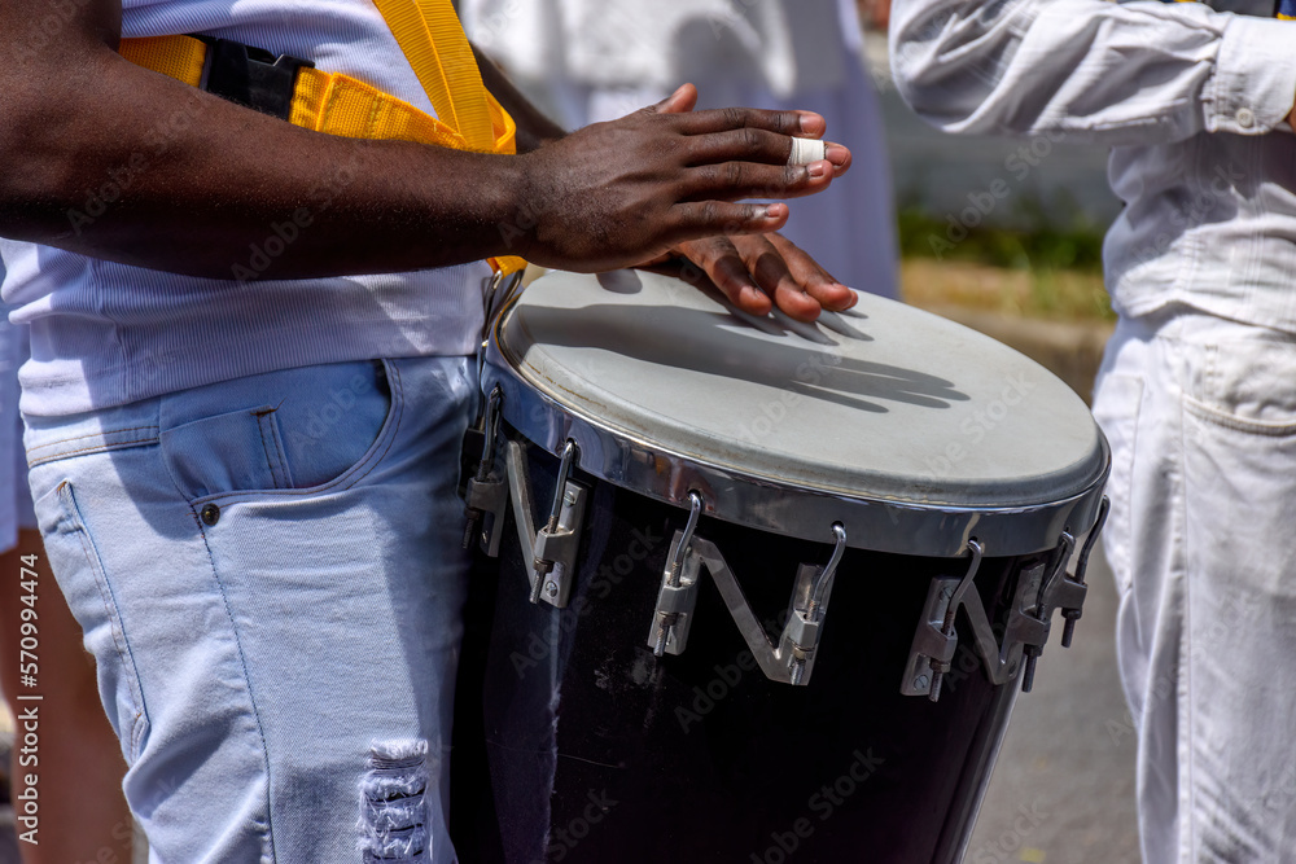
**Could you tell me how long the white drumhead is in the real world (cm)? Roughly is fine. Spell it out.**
thirty-five centimetres

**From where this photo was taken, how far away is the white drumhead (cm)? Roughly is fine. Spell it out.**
one hundred nine centimetres

